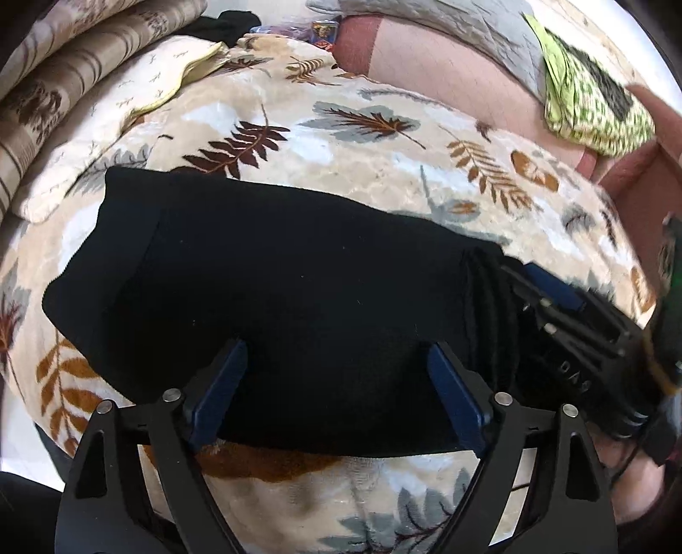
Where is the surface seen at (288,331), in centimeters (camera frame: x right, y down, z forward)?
(-2.2, 2.4, 11.6)

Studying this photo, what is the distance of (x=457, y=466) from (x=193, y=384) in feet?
0.451

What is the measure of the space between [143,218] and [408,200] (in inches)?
7.81

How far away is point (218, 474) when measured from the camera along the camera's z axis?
89 millimetres

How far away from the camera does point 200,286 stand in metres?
0.114

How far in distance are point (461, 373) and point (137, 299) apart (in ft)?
0.480

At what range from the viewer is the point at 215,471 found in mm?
89

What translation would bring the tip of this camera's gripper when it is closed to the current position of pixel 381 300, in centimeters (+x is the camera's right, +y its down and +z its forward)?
(2.3, -2.4, 0.4)

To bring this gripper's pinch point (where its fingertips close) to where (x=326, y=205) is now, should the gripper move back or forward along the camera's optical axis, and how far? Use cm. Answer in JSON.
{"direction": "forward", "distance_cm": 2.5}

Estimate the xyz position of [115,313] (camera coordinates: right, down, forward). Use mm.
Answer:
(-108, 17, 93)

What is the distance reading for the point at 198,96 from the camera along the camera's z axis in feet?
0.580

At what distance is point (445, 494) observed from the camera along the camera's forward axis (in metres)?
0.098

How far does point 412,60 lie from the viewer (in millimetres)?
415

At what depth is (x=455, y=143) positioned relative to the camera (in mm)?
307

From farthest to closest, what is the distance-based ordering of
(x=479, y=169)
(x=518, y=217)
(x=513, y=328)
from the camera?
(x=479, y=169), (x=518, y=217), (x=513, y=328)

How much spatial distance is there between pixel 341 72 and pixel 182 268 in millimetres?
547

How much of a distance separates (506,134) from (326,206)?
0.555 meters

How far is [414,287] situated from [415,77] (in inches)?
22.11

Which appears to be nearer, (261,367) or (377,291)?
(261,367)

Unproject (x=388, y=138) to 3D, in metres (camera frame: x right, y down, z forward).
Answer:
(0.059, -0.162, 0.266)

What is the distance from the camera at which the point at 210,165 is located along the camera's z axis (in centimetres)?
18.0

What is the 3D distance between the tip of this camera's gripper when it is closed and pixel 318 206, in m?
0.082

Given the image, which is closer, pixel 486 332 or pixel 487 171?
pixel 486 332

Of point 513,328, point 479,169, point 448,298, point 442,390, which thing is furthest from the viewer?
point 479,169

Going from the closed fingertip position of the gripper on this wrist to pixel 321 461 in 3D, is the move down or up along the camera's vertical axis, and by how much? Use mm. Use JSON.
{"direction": "down", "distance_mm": 51}

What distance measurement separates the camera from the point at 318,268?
13.4cm

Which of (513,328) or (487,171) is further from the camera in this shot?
(487,171)
